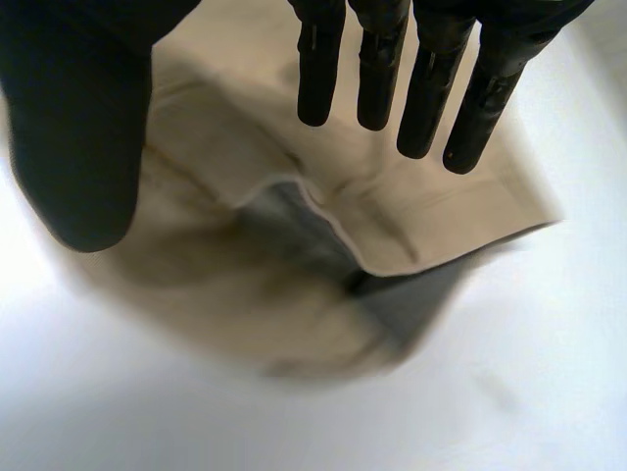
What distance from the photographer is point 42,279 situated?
0.594 feet

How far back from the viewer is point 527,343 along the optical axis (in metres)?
0.31

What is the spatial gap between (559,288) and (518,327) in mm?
82

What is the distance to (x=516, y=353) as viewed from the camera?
11.70 inches

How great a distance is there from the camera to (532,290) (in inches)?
13.30

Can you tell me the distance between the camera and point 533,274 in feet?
1.14

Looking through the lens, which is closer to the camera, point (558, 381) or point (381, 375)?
point (381, 375)

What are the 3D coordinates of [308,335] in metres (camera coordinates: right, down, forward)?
(-0.001, 0.060, 0.227)

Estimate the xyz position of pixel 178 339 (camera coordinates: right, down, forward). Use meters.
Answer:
(-0.067, 0.054, 0.196)

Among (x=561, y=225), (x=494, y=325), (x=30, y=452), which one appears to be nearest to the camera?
(x=30, y=452)

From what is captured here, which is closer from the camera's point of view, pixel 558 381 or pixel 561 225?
pixel 558 381

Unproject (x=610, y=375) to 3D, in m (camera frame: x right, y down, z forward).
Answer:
(0.265, 0.126, 0.337)

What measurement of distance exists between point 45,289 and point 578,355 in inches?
15.48

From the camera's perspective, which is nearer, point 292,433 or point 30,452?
point 30,452

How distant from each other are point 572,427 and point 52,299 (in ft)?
1.18

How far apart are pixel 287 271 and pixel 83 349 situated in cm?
11.4

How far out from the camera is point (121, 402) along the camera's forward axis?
0.17 m

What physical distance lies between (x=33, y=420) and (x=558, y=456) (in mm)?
325

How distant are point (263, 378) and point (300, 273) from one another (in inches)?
2.63

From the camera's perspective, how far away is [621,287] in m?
0.41

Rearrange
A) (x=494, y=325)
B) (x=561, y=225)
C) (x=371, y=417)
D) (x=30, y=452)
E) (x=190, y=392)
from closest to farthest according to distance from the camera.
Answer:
1. (x=30, y=452)
2. (x=190, y=392)
3. (x=371, y=417)
4. (x=494, y=325)
5. (x=561, y=225)

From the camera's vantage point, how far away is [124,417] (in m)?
0.17

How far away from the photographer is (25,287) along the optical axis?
0.18 m
